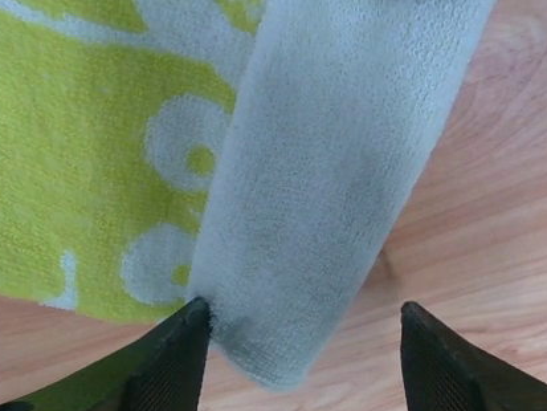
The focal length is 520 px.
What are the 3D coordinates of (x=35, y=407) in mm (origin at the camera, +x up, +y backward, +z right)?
(-30, -76, -35)

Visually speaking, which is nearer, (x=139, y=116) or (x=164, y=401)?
(x=164, y=401)

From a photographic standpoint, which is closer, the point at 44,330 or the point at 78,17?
the point at 78,17

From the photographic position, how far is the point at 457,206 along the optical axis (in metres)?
0.14

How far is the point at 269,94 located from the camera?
118mm

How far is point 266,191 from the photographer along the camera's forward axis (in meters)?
0.13

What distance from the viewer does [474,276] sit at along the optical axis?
14.8 centimetres

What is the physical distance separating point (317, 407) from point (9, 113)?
0.417 feet

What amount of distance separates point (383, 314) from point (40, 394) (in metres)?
0.10

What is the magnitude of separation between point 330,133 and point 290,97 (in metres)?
0.01

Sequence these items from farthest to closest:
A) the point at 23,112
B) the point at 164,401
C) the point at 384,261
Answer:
the point at 384,261 → the point at 23,112 → the point at 164,401

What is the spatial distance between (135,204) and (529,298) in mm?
117

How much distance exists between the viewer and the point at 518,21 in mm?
120

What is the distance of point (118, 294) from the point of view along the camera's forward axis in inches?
5.48

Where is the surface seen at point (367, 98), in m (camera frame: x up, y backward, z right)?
(0.023, -0.115, 0.021)

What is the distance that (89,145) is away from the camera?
125 mm

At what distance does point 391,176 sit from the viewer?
12.1 cm

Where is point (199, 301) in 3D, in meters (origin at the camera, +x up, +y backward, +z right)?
(-0.026, -0.142, -0.020)

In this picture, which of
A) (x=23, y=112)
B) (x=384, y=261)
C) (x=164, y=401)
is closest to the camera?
(x=164, y=401)

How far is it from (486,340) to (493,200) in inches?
1.90

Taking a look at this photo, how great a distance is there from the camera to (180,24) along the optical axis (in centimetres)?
11.6

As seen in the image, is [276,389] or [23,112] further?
[276,389]

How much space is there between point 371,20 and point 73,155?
0.07m
